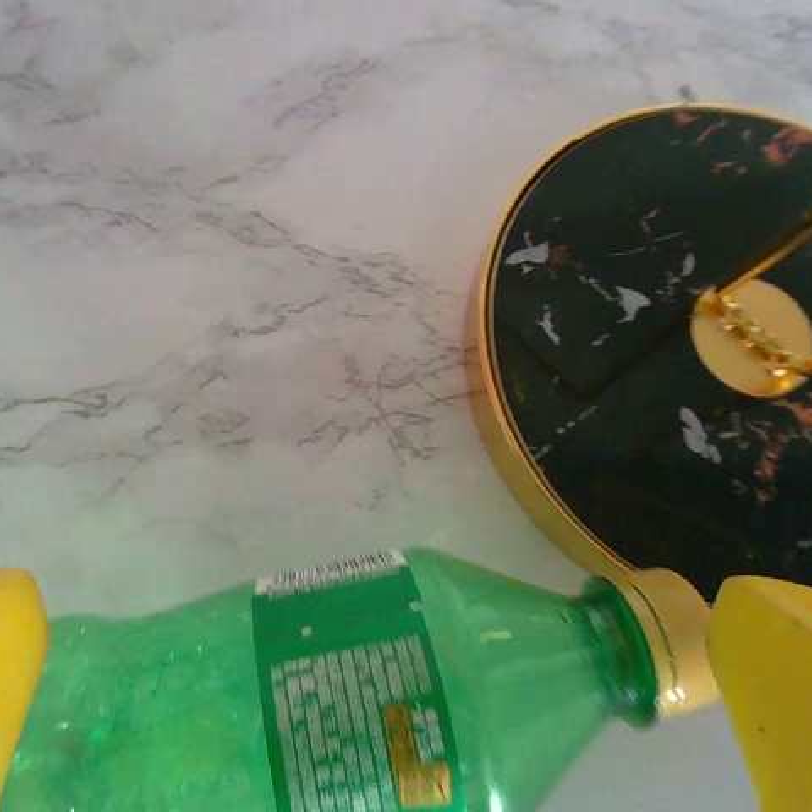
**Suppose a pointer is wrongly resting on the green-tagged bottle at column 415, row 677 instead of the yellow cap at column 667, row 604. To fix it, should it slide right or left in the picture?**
right

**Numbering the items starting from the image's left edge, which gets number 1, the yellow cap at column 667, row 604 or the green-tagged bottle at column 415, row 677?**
the green-tagged bottle

